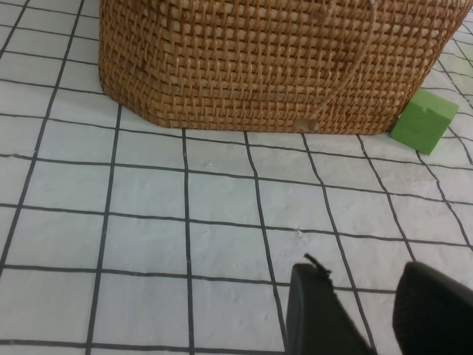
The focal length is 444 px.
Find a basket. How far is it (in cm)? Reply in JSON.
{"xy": [264, 64], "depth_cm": 30.1}
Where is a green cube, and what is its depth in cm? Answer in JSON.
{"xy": [422, 120], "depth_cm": 35.1}
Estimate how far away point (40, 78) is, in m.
0.341
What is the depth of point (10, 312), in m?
0.208
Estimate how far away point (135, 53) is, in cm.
29.9
